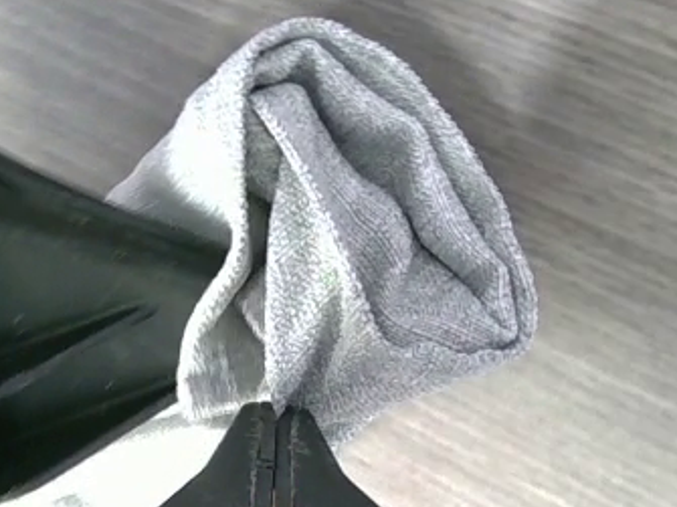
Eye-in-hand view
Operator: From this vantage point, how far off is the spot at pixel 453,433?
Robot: 7 inches
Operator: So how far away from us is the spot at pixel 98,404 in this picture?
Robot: 6 inches
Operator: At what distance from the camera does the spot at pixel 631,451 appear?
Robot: 7 inches
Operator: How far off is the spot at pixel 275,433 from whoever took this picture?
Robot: 5 inches
